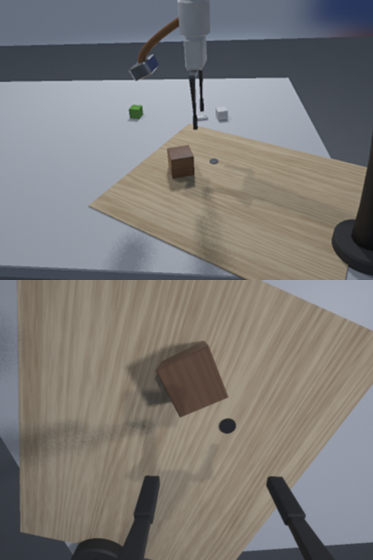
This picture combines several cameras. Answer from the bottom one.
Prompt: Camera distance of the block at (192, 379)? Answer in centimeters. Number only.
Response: 16.6

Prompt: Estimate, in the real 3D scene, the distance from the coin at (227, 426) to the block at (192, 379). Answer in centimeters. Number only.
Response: 9.2

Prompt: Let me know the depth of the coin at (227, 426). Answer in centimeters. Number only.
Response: 23.6

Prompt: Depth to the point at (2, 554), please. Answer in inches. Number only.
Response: 67.8

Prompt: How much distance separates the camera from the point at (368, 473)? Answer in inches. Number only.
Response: 10.7

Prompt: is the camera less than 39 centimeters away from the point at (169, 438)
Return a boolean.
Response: True

